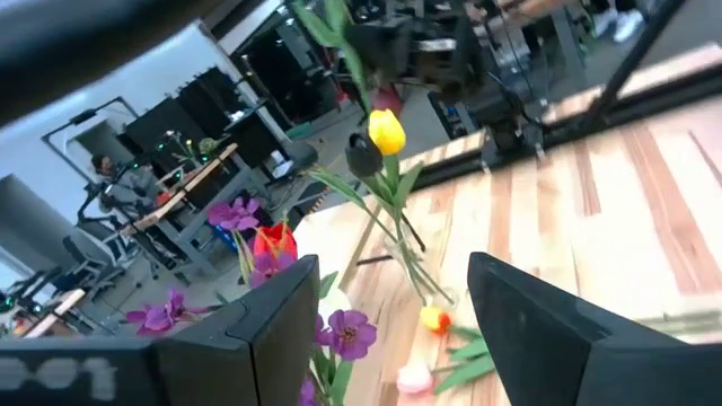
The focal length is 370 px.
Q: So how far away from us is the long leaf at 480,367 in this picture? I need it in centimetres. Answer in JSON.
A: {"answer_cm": 43.2}
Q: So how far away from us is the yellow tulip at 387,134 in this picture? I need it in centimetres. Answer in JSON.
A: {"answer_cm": 35.1}
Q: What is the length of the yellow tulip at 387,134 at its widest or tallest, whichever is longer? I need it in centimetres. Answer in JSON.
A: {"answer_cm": 4.5}
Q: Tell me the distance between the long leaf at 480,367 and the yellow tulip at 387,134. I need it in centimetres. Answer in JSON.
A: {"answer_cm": 29.6}
